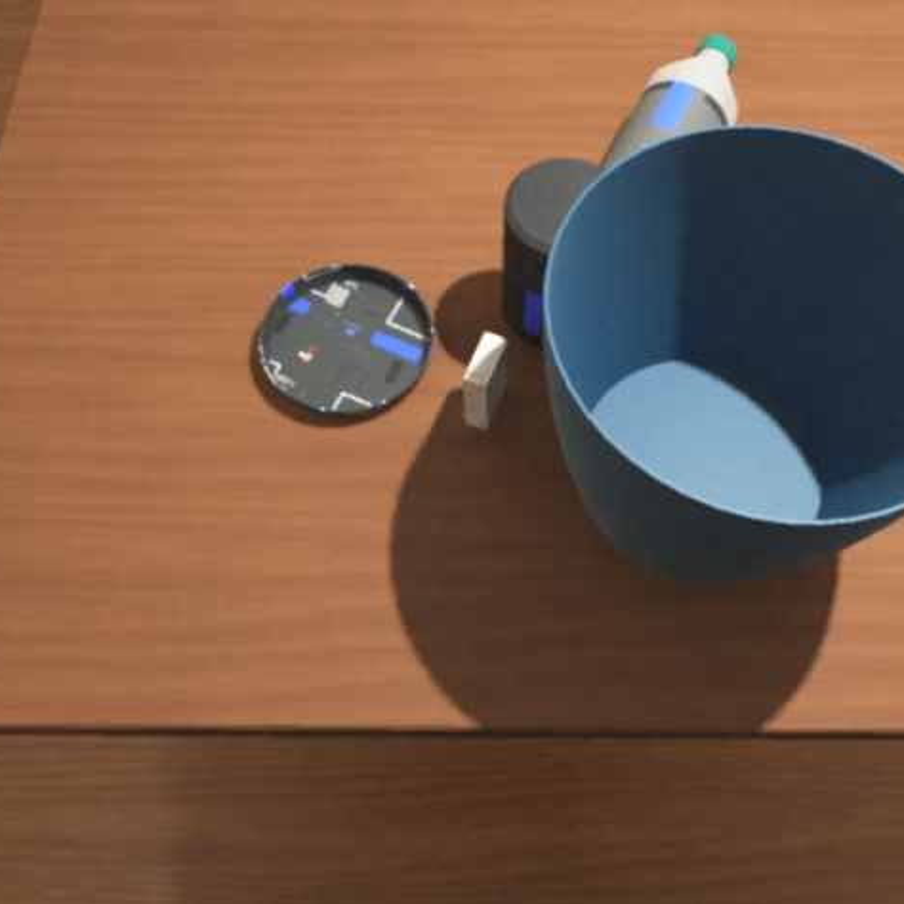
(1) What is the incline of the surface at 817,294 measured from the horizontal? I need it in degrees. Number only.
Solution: 80
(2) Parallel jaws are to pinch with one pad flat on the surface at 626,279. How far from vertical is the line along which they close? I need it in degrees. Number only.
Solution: 80
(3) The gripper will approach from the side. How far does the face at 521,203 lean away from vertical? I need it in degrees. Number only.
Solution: 88
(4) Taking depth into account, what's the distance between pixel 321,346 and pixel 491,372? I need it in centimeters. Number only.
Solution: 13.6
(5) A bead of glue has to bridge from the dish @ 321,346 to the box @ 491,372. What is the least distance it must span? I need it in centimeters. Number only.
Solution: 3.6
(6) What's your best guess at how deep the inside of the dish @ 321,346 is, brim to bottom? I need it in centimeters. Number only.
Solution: 1.5
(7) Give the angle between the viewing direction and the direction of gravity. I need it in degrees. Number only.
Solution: 25
